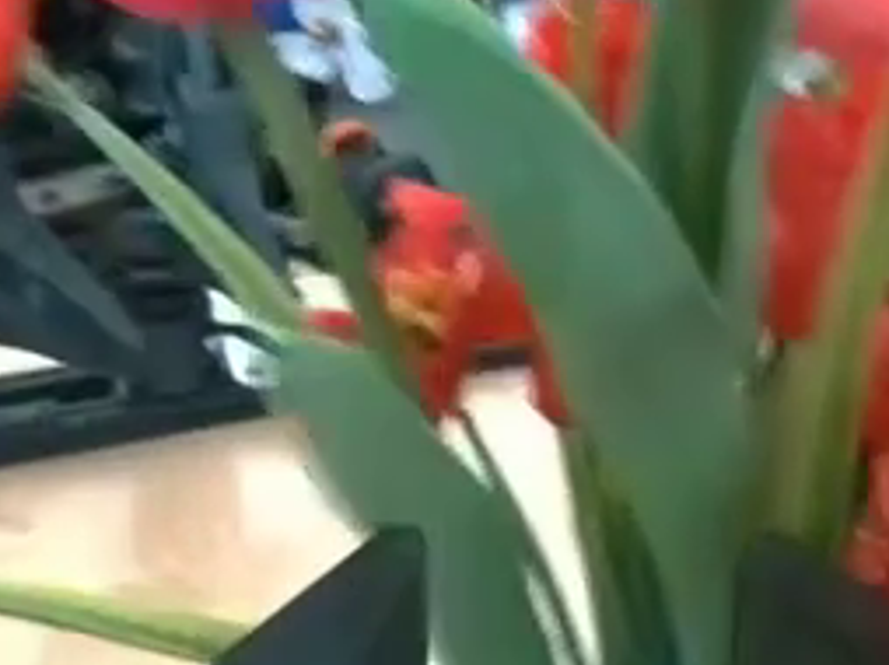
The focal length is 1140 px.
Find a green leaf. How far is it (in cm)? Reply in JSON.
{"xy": [526, 159], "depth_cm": 10.0}
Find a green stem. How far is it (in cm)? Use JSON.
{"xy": [831, 372], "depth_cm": 10.8}
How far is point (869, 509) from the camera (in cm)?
11.1
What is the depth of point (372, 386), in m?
0.121
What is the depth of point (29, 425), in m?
0.602
